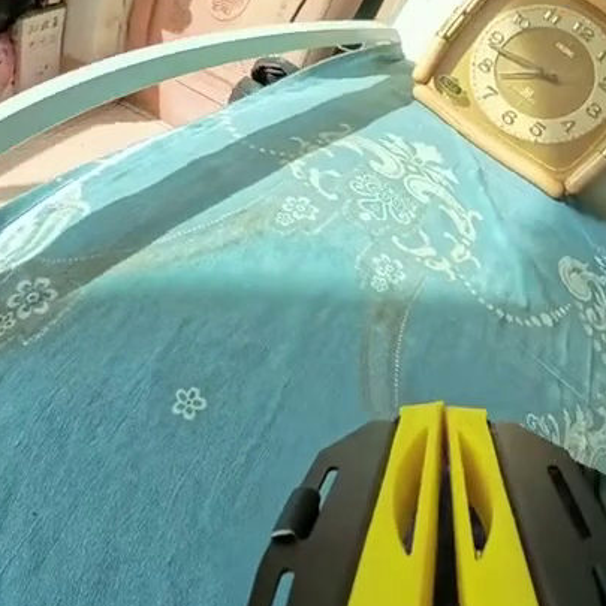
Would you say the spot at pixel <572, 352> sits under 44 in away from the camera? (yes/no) yes
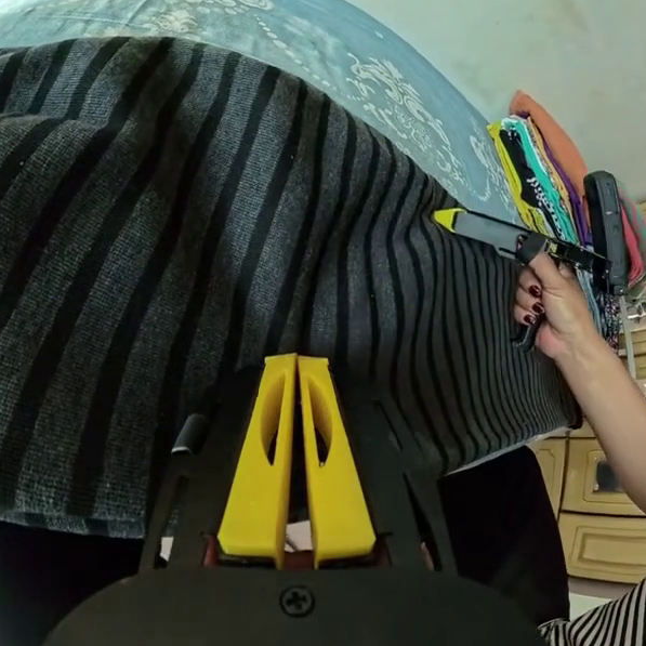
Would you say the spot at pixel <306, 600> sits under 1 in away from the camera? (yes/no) no
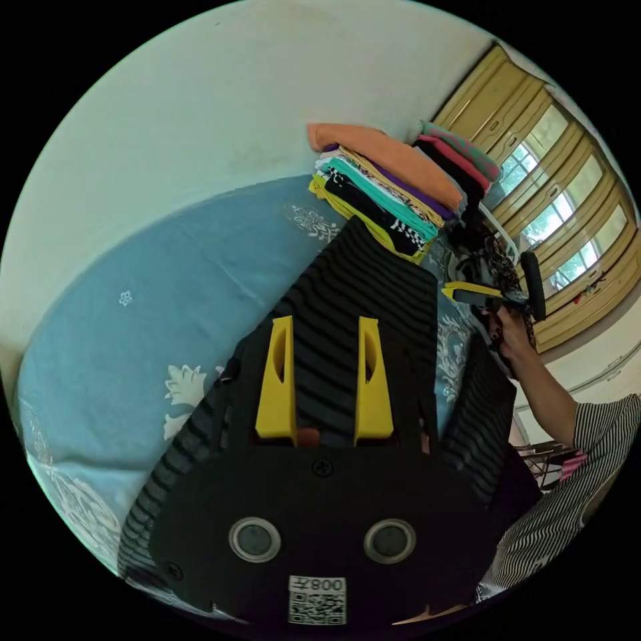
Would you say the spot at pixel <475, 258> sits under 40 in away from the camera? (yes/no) yes
